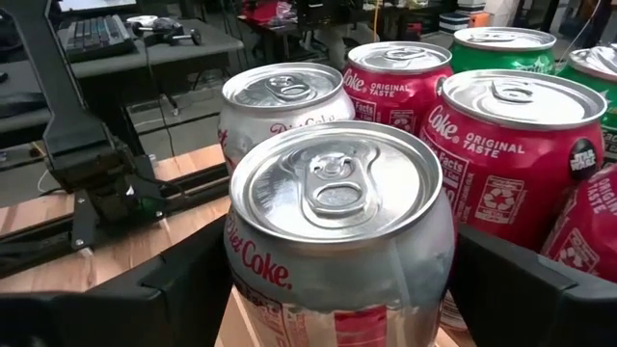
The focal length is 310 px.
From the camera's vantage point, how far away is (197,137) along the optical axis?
2447 mm

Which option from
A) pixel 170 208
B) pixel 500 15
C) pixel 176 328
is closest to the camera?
pixel 176 328

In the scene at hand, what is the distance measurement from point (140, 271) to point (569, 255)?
0.359 feet

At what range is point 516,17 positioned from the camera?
4284 mm

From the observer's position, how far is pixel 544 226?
11.1 centimetres

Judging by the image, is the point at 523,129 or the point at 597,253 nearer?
the point at 597,253

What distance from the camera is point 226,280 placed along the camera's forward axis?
89mm

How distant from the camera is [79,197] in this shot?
0.51 m

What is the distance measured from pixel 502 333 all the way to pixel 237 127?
111 mm

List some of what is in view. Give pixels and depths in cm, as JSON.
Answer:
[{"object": "silver can", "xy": [339, 231], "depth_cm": 6.9}]

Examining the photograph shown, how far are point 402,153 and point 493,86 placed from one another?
6.7cm

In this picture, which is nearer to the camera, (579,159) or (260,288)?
(260,288)

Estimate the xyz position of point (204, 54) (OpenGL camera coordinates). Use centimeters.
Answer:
(-28.5, 30.9, -80.2)

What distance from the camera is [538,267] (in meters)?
0.07

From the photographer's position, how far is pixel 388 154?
87 mm

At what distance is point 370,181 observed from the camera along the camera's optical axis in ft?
0.26

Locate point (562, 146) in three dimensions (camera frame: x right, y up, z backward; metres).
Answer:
(0.080, 0.009, -0.100)

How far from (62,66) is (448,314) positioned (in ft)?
1.75
